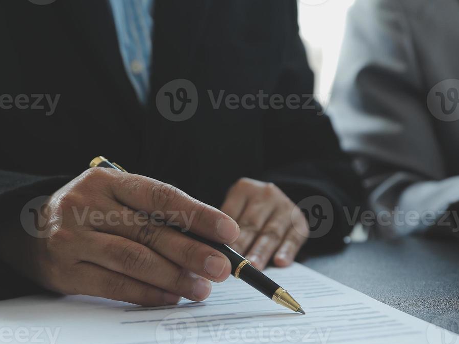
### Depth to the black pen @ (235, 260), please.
31.9 centimetres.

